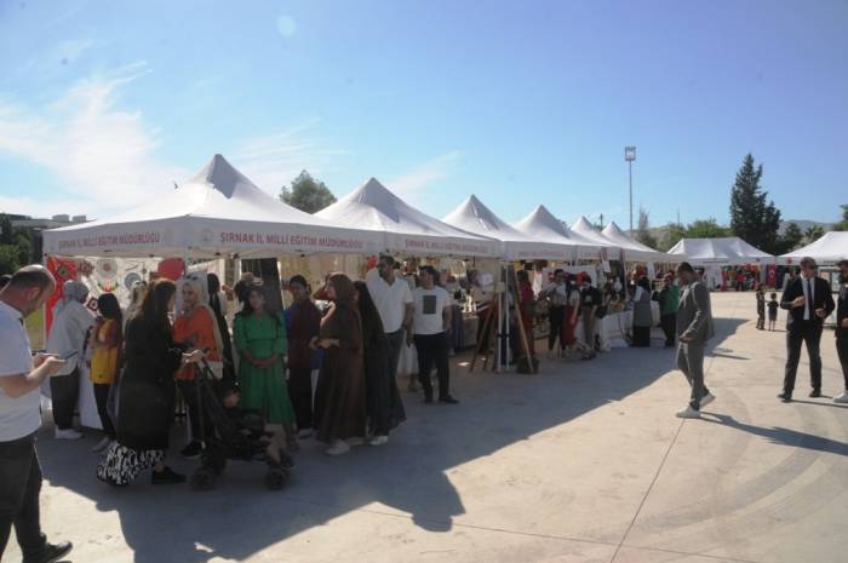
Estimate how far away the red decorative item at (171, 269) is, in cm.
654.3
